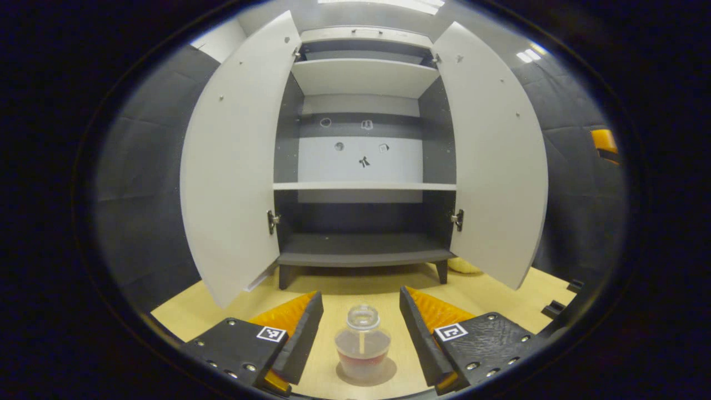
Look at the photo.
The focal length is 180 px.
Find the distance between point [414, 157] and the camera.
Roughly 705 mm from the viewpoint.
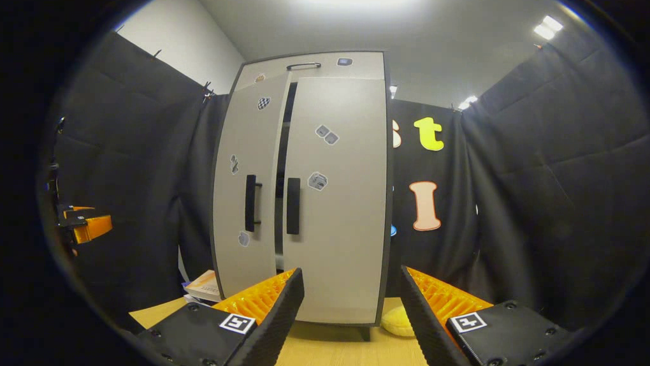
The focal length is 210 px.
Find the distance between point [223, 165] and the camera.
Roughly 591 mm from the viewpoint.
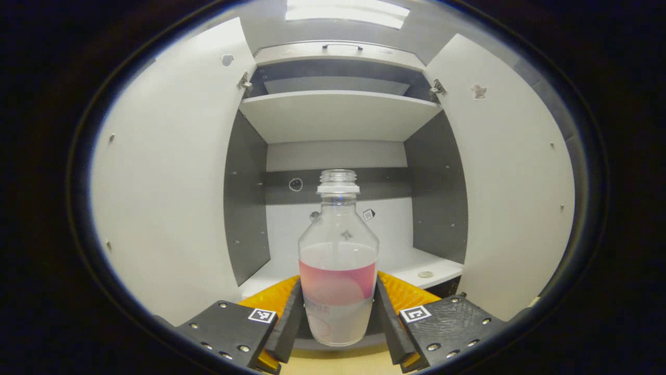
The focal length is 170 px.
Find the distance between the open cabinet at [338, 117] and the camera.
Roughly 418 mm from the viewpoint.
